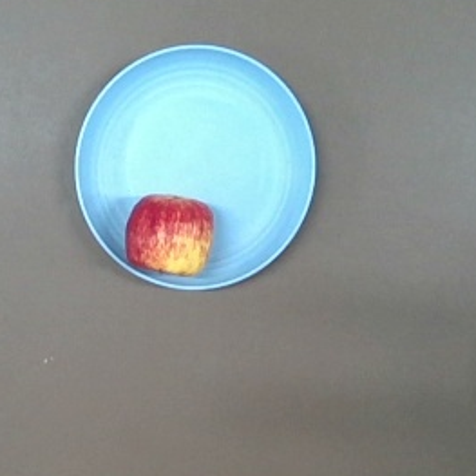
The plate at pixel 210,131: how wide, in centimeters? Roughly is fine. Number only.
20
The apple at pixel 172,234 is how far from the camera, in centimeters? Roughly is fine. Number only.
55
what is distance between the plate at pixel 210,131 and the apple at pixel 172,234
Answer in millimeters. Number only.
108
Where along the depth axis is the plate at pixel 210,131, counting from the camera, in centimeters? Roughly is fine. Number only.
59
